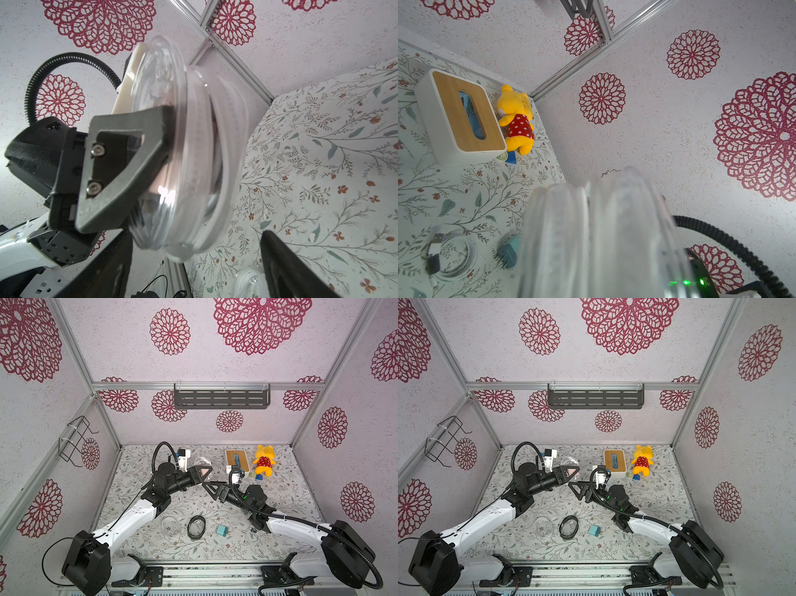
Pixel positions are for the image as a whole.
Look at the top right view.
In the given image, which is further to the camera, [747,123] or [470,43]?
[747,123]

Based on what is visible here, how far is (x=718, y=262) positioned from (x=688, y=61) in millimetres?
704

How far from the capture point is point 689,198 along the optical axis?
67.0 centimetres

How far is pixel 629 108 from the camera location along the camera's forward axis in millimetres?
716

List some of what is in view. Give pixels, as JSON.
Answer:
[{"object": "coiled cable", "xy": [450, 258]}, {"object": "case", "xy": [595, 234]}]

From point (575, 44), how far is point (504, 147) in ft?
1.550

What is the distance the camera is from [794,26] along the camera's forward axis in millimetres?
562

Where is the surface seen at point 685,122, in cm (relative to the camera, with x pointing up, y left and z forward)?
(9.4, -33.4, 66.1)

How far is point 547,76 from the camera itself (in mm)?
749

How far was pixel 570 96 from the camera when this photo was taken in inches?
30.85

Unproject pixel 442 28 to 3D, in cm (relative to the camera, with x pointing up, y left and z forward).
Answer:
(26.9, 37.1, 39.0)

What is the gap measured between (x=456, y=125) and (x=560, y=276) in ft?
1.214

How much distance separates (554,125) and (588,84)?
0.243 metres

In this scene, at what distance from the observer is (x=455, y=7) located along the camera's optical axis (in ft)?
1.207

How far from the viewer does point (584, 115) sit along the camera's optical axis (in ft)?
2.535

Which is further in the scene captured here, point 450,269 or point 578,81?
point 578,81

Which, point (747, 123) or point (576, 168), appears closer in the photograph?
point (747, 123)

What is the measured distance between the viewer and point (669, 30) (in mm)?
658
